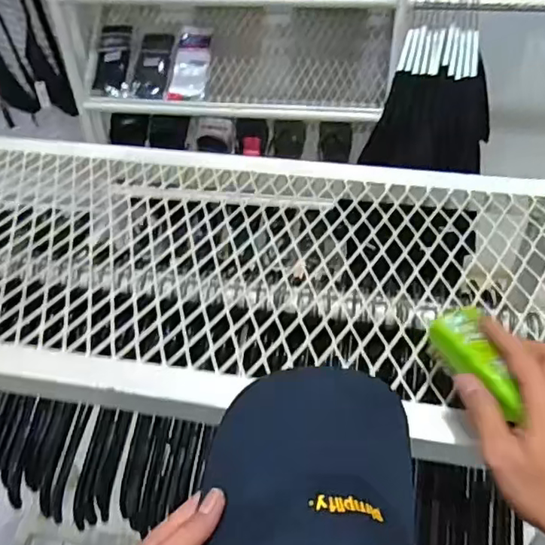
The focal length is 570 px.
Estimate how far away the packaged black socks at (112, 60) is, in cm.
155.0
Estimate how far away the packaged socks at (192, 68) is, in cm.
150.9
